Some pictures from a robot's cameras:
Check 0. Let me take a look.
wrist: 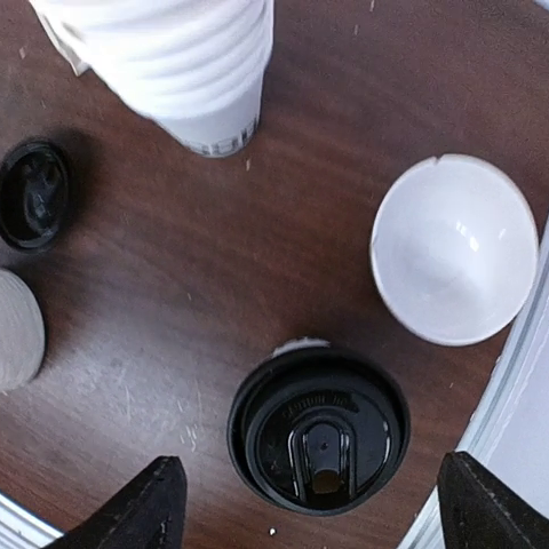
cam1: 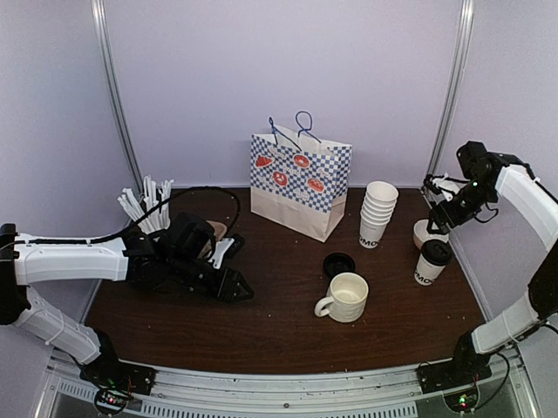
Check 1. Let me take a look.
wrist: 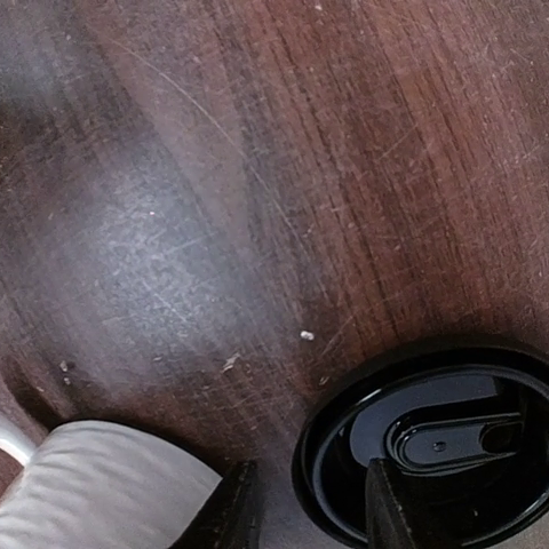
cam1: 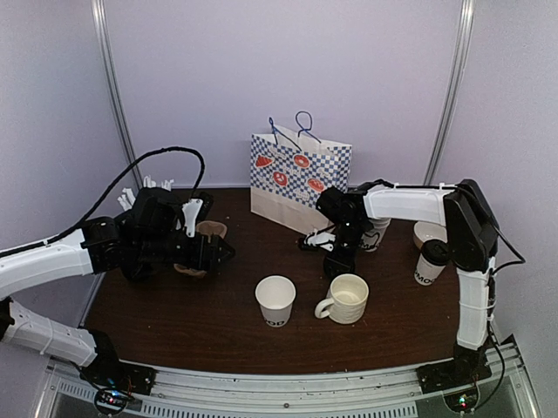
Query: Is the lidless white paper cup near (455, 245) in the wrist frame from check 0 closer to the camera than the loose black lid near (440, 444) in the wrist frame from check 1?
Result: Nope
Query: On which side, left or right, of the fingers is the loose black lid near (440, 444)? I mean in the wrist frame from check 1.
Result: Right
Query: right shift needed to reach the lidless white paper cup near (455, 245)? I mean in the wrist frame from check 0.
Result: Yep
